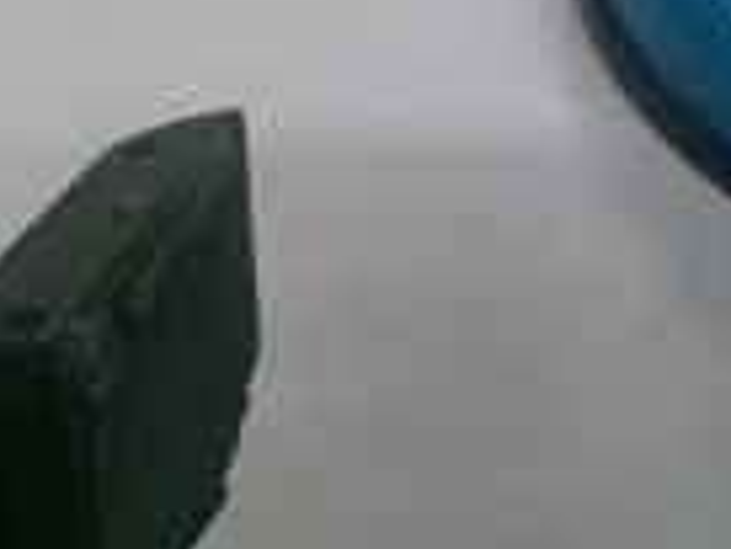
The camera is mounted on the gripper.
Question: Is the surface at 610,455 in excess of 23 cm from the lens? Yes or no?
Answer: no

Question: Given the surface at 280,434 and the surface at 258,135, return the one farther from the camera.
Answer: Of the surface at 280,434 and the surface at 258,135, the more remote from the camera is the surface at 258,135.

Question: How far is the surface at 610,455 to the surface at 258,135? Roughly is fine.
Answer: The estimated distance from the surface at 258,135 to the surface at 610,455 is 7 cm.

